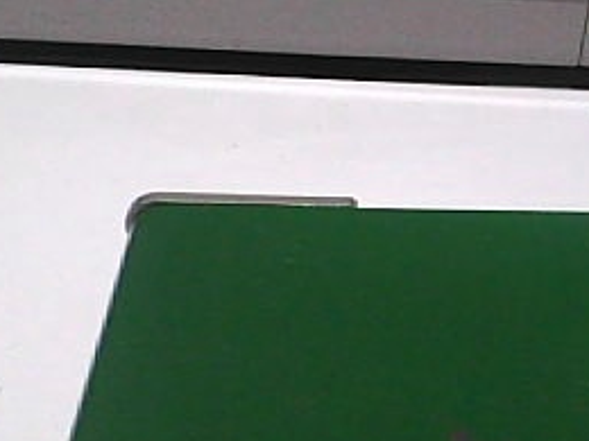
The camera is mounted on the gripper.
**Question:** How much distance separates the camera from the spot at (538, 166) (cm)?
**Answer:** 52.3 cm.

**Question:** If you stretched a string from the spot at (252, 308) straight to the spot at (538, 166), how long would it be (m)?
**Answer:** That's roughly 0.212 m.

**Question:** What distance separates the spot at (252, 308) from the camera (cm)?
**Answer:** It's roughly 36.4 cm from the lens.

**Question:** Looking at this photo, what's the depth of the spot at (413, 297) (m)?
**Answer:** The camera is 0.364 m from the spot at (413, 297).

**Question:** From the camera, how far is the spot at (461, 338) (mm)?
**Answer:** Depth: 348 mm.

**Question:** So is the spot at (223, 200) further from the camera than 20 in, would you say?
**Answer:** No

